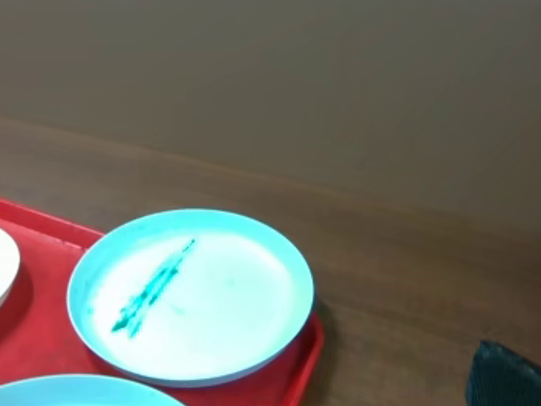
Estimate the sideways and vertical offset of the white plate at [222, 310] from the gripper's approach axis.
Left by 0.3in, down by 7.0in
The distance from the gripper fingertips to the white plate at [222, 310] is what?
Approximately 11.6in
